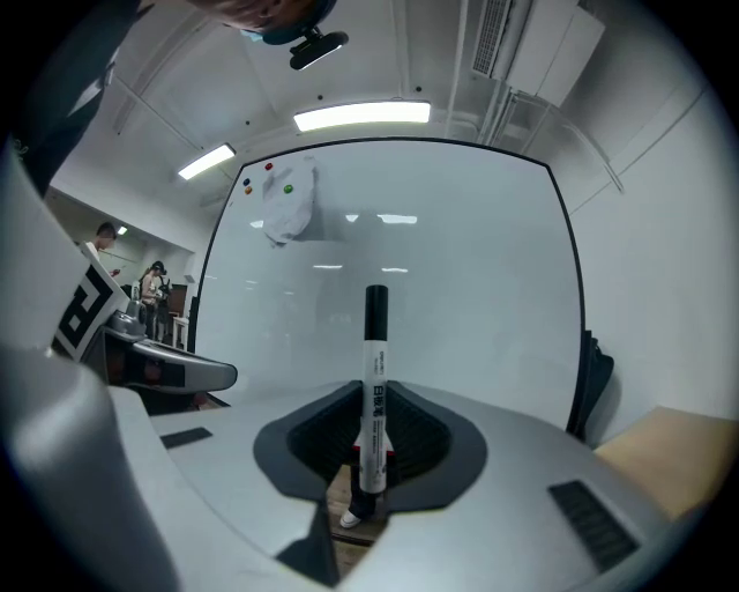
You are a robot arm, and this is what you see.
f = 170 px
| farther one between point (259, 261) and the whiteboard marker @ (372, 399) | point (259, 261) |
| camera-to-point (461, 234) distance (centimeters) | 37.3 |
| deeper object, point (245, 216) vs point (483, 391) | point (245, 216) |
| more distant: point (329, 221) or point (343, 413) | point (329, 221) |
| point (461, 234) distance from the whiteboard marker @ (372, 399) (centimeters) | 39.9 |
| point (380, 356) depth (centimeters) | 11.6 |
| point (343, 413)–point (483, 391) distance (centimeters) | 36.8 |
